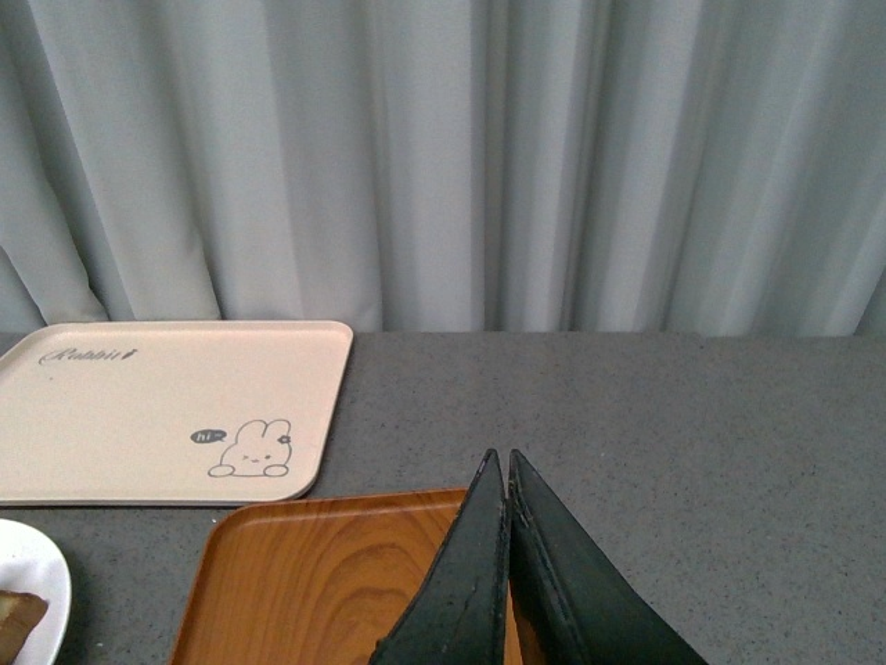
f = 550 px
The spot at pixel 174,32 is 320 millimeters above the tabletop.
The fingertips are 274 millimeters off the tabletop.
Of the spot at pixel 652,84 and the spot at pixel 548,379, the spot at pixel 652,84 is higher.
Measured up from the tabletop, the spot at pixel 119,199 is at 175 millimeters.
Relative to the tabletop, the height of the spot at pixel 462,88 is 271 millimeters.
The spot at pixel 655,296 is 40 millimeters above the tabletop.
